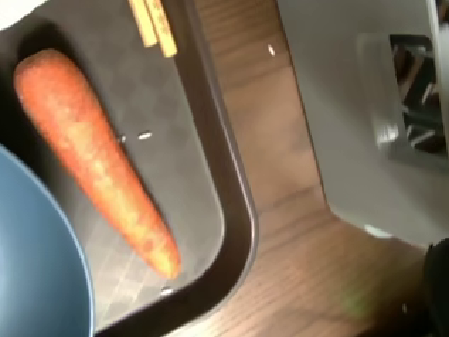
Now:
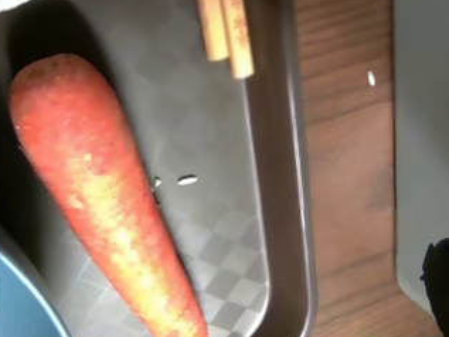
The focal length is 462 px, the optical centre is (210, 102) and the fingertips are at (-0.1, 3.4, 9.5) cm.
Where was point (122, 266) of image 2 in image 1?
[102, 190]
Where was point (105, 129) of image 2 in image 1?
[77, 91]
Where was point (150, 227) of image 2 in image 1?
[118, 160]
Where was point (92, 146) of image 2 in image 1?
[69, 102]
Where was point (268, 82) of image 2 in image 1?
[190, 58]
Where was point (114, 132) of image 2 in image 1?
[83, 93]
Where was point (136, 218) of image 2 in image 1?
[106, 152]
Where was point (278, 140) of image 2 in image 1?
[203, 98]
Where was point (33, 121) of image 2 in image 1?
[30, 90]
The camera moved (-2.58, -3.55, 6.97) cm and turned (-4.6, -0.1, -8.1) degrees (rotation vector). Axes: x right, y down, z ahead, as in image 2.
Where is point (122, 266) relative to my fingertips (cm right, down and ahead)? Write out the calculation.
Match in image 1: (102, 190)
Lens distortion: small
Without the rotation = (102, 190) rotated by (4.6, 0.1, 8.1) degrees = (95, 136)
Parallax in y = 136 - 266 = -130 px
Pixels from centre = 136 - 102 = 34 px
Depth = (focal length * move down - pixels from centre * move ahead) / parallax = (462 * (-3.55) - 34 * 6.97) / (-130) = (-1640.1 - 236.98) / (-130) = -1877.08 / (-130) = 14.4 cm
Right of the camera = (x - centre x) * depth / focal length = (122 - 210) * 14.4 / 462 = -2.7 cm
Down from the camera = (y - centre y) * depth / focal length = (266 - 102) * 14.4 / 462 = 5.1 cm
From the fingertips = (right, down, depth) - fingertips = (-2.7, 5.1, 14.4) - (-0.1, 3.4, 9.5) = (-2.6, 1.7, 4.9) cm
If I closed now, would that point be between the fingertips? no
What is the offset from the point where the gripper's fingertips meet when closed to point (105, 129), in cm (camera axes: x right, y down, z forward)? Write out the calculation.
Match in image 1: (77, 91)
Lens distortion: small
Without the rotation = (77, 91) rotated by (4.6, 0.1, 8.1) degrees = (82, 35)
Parallax in y = 35 - 129 = -94 px
Pixels from centre = 35 - 102 = -67 px
Depth = (focal length * move down - pixels from centre * move ahead) / parallax = (462 * (-3.55) - (-67) * 6.97) / (-94) = (-1640.1 - (-466.99)) / (-94) = -1173.11 / (-94) = 12.5 cm
Right of the camera = (x - centre x) * depth / focal length = (105 - 210) * 12.5 / 462 = -2.8 cm
Down from the camera = (y - centre y) * depth / focal length = (129 - 102) * 12.5 / 462 = 0.7 cm
From the fingertips = (right, down, depth) - fingertips = (-2.8, 0.7, 12.5) - (-0.1, 3.4, 9.5) = (-2.7, -2.7, 3.0) cm
If I closed now, would that point be between the fingertips? no
